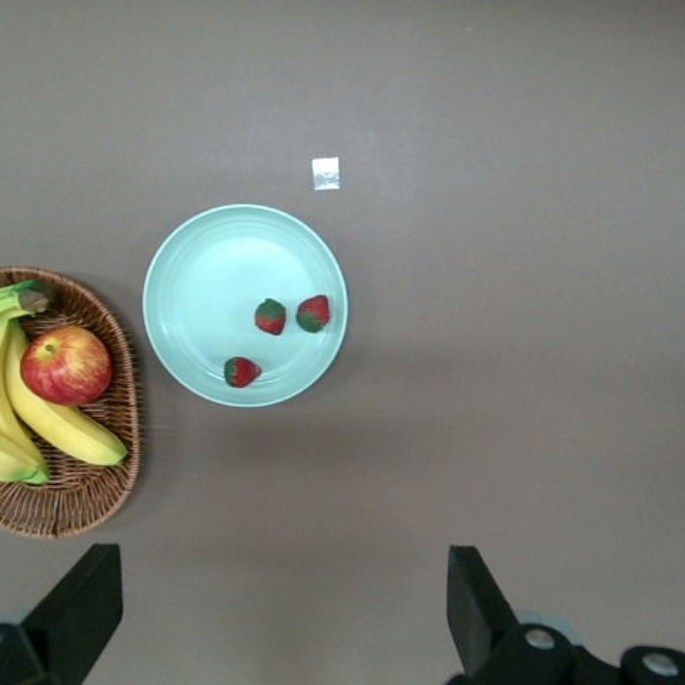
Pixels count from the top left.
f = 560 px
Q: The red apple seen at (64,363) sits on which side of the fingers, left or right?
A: left
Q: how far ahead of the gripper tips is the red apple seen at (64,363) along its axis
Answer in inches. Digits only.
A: 13.1
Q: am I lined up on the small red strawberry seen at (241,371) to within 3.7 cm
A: no
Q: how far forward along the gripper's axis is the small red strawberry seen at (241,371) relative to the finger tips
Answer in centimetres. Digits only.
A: 37.5
